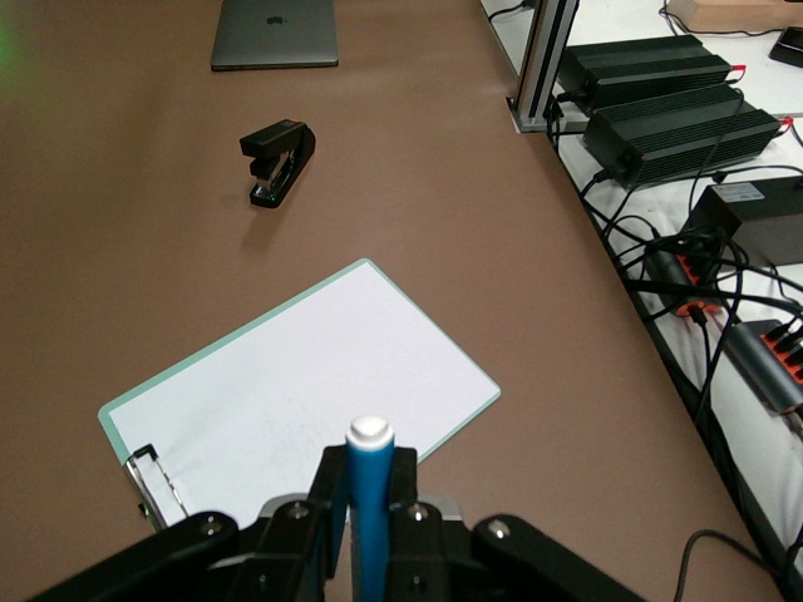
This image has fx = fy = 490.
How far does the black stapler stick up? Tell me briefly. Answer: The black stapler stands 87 mm high.
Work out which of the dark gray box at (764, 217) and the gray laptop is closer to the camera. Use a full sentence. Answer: Between the dark gray box at (764, 217) and the gray laptop, the one that comes first in depth is the dark gray box.
